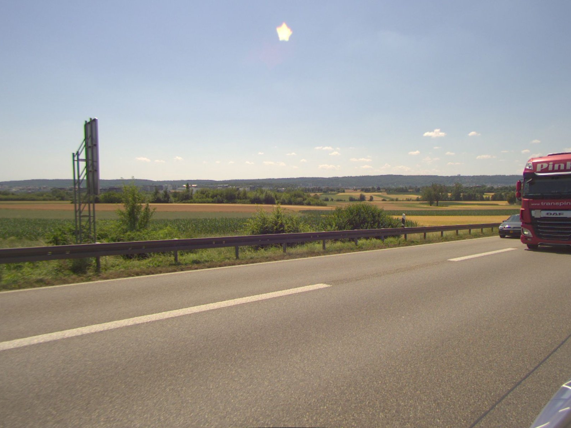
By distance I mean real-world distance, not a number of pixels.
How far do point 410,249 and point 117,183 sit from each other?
11658 mm

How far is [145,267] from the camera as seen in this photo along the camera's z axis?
28.9 ft

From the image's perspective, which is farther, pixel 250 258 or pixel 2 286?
pixel 250 258

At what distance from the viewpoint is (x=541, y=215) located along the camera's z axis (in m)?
14.0

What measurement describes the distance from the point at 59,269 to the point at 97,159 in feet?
9.53

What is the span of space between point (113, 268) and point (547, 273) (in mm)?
10685

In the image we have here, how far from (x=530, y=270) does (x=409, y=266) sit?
9.44ft

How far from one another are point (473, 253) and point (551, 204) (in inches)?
165

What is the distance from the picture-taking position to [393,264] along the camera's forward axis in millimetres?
10074

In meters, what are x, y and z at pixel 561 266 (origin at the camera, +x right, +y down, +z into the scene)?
(7.57, 1.38, 9.66)

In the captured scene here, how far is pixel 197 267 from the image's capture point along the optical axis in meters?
9.47

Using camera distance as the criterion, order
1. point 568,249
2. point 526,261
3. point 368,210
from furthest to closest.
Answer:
point 368,210, point 568,249, point 526,261

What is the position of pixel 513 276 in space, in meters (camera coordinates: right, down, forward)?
(5.28, 1.39, 8.17)

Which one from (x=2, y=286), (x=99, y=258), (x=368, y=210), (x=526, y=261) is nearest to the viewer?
(x=2, y=286)

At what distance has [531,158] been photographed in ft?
48.1

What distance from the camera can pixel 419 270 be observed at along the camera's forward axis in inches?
354

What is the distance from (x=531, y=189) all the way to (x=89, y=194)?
1645cm

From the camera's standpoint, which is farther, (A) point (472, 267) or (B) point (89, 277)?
(A) point (472, 267)

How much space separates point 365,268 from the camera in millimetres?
9428

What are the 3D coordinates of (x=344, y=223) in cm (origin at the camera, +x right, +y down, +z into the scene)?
(334, 49, 2007)

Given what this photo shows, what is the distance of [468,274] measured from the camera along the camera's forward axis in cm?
852

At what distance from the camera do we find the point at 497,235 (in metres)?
22.1

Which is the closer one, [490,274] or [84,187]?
[490,274]
